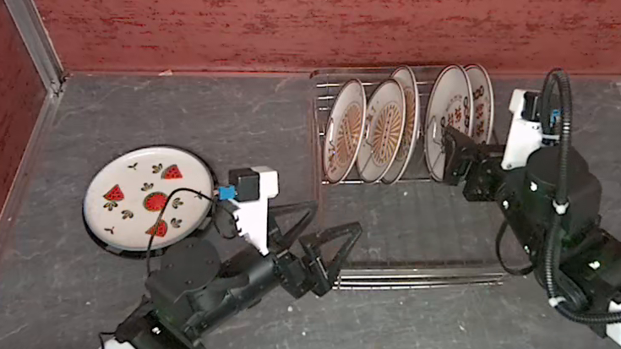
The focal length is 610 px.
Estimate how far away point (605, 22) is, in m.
1.19
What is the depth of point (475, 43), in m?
1.22
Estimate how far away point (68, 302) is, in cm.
93.3
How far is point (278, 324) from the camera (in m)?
0.92
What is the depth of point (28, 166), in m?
1.16
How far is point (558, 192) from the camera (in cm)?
55.6
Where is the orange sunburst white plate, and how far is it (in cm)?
(343, 136), 109.0 cm
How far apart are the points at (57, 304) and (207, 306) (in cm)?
44.0
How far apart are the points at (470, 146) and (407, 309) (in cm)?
34.5
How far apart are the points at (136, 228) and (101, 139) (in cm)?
24.5
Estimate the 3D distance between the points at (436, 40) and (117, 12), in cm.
61.9
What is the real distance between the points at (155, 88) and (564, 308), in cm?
90.6
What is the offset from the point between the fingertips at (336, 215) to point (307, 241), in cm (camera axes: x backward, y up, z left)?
9.4, -1.5, 3.3
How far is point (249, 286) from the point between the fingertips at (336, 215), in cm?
13.9
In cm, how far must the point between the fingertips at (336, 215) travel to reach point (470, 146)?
17.6
